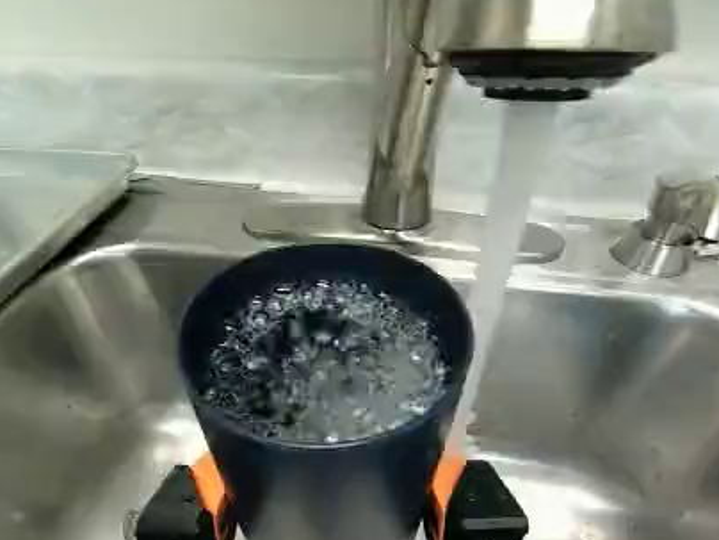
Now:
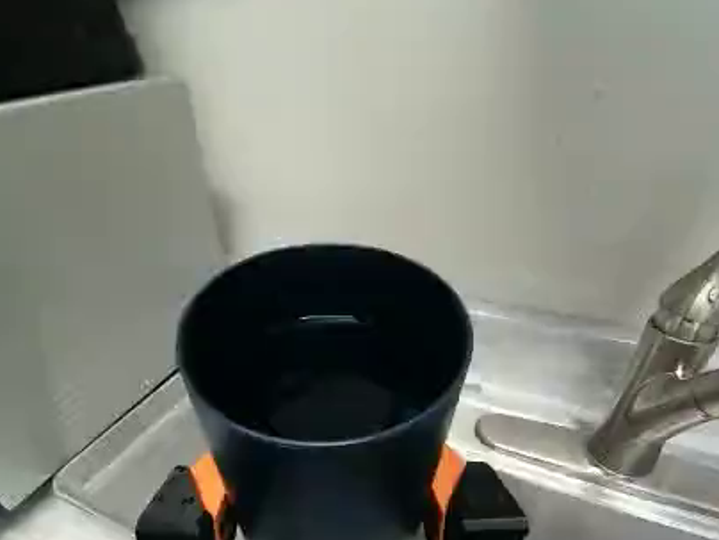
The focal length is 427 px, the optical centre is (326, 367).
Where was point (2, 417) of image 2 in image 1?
out of view
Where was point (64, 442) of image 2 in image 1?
out of view
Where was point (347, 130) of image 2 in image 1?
out of view
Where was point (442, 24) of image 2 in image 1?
out of view
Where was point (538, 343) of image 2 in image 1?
[304, 102]
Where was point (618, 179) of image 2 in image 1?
out of view
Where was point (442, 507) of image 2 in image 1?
on the gripper
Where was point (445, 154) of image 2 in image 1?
out of view
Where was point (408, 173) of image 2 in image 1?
out of view
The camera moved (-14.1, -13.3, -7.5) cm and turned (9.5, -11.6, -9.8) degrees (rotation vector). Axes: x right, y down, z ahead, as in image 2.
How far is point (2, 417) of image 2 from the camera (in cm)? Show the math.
In image 1: out of view, so can't triangulate
Depth by eye ≈ 34.8 cm
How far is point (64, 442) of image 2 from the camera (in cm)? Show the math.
In image 1: out of view, so can't triangulate
Depth by eye ≈ 40.7 cm
